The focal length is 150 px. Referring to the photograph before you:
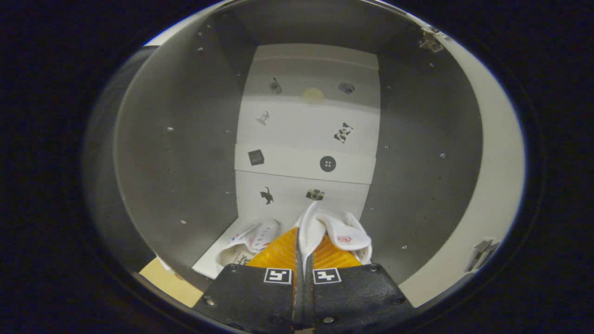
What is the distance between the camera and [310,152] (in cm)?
34.5

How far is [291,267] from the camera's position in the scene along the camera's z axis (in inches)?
3.09

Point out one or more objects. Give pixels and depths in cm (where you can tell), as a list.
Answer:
- open cabinet [185,139]: 17.5 cm
- door [497,162]
- shoe [341,234]

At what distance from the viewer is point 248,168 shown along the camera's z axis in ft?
1.18

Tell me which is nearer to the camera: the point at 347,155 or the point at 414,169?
the point at 414,169

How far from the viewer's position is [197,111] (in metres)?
0.18

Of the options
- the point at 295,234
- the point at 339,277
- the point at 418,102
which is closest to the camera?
the point at 339,277

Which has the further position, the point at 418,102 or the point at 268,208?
the point at 268,208

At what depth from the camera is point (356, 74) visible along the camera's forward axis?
0.29 metres

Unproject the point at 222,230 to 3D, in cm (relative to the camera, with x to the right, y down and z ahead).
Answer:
(-19.4, 16.2, 31.4)

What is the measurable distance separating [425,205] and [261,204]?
0.36 m

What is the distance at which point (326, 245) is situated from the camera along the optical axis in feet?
0.35

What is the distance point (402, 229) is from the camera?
186 millimetres

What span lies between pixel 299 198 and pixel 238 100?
31.4 centimetres

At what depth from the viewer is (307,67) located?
29.7 cm

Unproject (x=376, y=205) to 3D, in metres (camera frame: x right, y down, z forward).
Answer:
(0.166, 0.082, 0.302)

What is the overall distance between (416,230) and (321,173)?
0.25m

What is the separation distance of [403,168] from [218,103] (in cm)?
36.5
